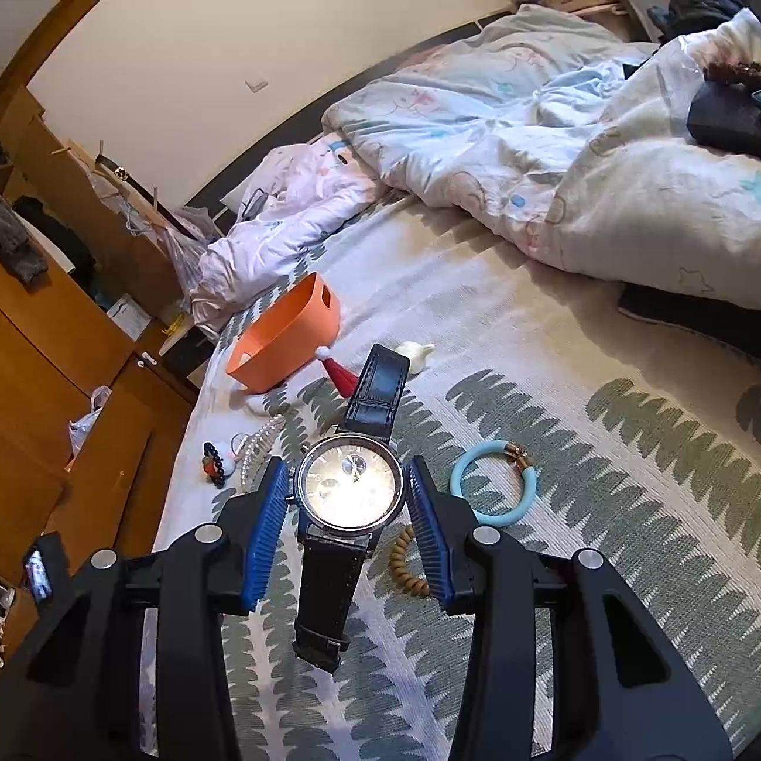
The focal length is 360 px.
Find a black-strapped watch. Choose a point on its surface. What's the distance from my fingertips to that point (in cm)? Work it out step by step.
Where the fingertips would meet: pixel (349, 476), depth ≈ 12.9 cm
Black-strapped watch: pixel (350, 479), depth ≈ 11.0 cm
Ahead = object depth - fingertip depth = 11.0 - 12.9 = -1.9 cm
Right of the fingertips ≈ 0.0 cm
Down from the fingertips ≈ -0.4 cm
Distance = √(ahead² + right² + down²) = √((-1.9)² + 0.0² + (-0.4)²) = 1.9 cm
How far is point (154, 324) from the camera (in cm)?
180.9
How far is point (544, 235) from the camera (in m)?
0.30
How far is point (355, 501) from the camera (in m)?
0.11
